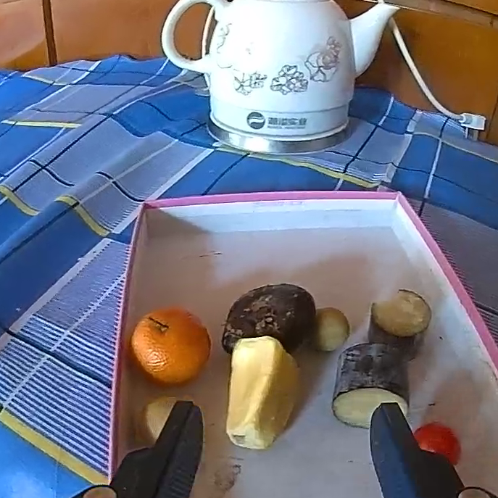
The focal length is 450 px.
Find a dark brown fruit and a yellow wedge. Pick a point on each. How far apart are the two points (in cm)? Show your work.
Dark brown fruit: pixel (270, 314), depth ~ 22.2 cm
Yellow wedge: pixel (260, 391), depth ~ 18.5 cm
Offset in the image plane ~ 3.1 cm
Depth offset = 22.2 - 18.5 = 3.7 cm
Straight-line distance = sqrt(offset in the image plane**2 + depth offset**2) = sqrt(3.1**2 + 3.7**2) = 4.8 cm
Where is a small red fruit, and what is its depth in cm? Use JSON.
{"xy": [436, 440], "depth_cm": 18.3}
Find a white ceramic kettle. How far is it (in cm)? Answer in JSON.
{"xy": [280, 65], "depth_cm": 36.3}
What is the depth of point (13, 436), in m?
0.189
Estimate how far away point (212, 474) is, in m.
0.190
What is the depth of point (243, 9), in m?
0.354
